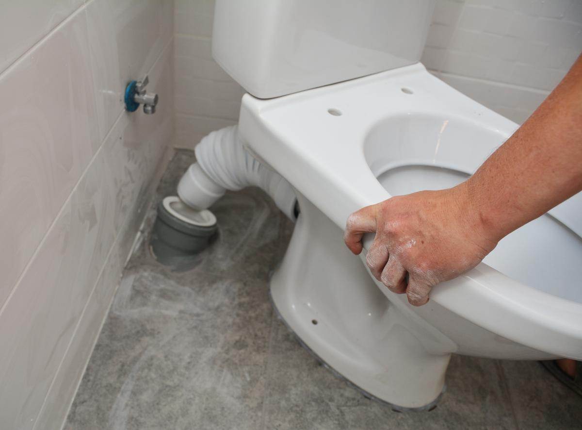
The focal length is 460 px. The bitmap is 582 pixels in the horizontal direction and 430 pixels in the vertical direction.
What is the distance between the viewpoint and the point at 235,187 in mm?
865

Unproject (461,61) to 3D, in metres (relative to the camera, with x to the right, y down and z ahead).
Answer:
(0.35, -0.32, 0.96)

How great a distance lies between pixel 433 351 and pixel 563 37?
2.18 ft

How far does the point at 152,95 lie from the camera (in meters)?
0.74

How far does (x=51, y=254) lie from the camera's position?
534mm

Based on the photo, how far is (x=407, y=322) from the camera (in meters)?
0.68

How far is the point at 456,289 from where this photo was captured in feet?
1.43

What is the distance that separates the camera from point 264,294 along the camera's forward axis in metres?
0.91

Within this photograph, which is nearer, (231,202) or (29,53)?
(29,53)

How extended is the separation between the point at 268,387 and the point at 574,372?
580 millimetres

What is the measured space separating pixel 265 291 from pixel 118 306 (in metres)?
0.27

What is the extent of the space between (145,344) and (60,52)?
0.50 meters

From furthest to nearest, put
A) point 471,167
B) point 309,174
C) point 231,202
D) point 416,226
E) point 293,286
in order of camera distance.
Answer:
point 231,202 → point 293,286 → point 471,167 → point 309,174 → point 416,226

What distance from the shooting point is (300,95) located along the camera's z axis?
629mm

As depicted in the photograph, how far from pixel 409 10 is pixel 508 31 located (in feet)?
1.10

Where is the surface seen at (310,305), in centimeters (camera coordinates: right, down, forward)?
(3, 16, 84)

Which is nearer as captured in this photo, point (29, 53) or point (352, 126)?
point (29, 53)

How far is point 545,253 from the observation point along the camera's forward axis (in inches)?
25.4

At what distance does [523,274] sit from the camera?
0.63 meters

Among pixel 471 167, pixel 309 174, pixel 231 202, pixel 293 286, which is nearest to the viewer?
pixel 309 174

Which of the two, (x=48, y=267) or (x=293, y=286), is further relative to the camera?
(x=293, y=286)

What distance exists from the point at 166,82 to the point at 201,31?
13 centimetres

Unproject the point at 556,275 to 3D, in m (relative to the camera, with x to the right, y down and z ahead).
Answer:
(0.35, 0.08, 0.62)
